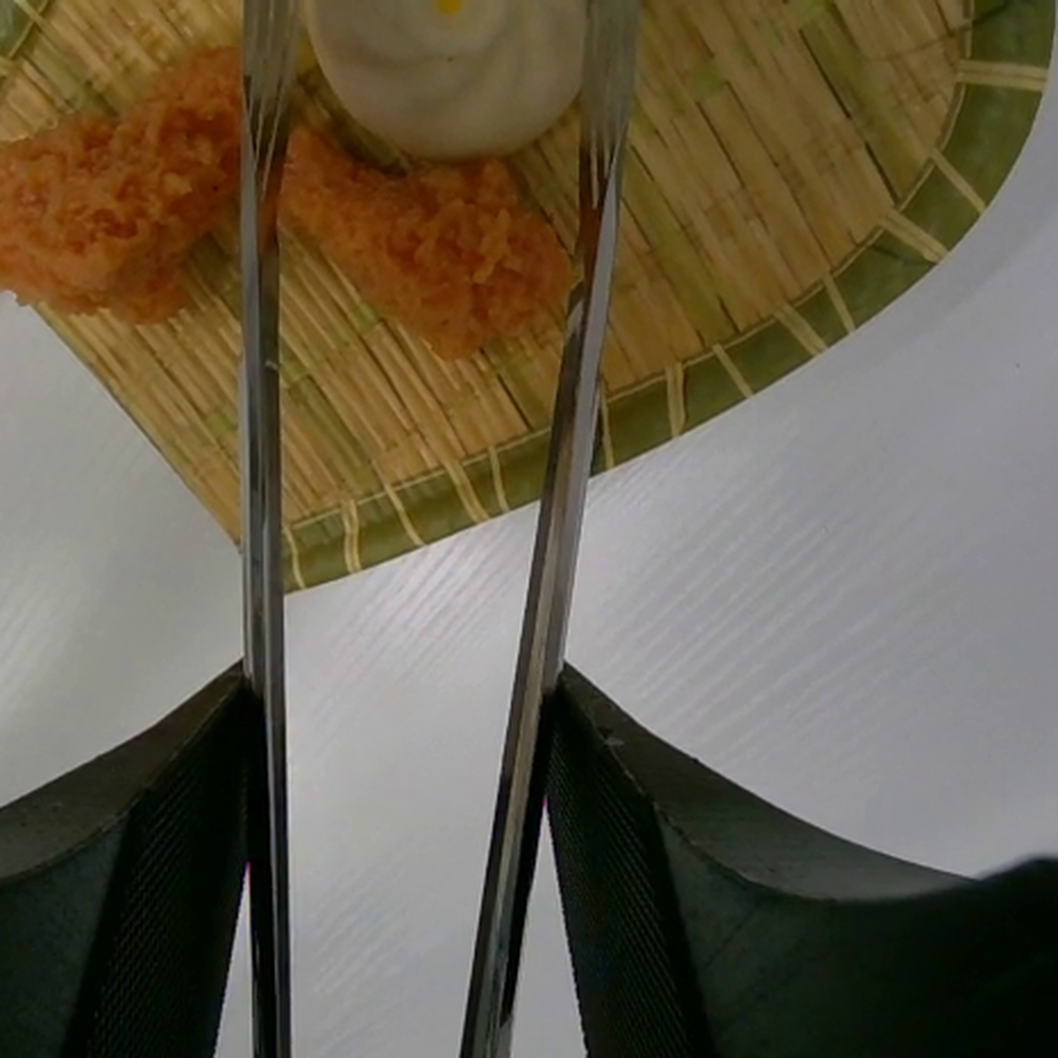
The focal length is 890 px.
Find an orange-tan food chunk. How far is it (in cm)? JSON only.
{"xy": [443, 248], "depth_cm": 17.9}
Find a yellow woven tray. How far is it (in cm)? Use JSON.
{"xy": [825, 141], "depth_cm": 18.0}
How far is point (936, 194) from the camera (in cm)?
16.9
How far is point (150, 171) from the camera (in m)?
0.17
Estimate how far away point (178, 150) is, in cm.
17.6
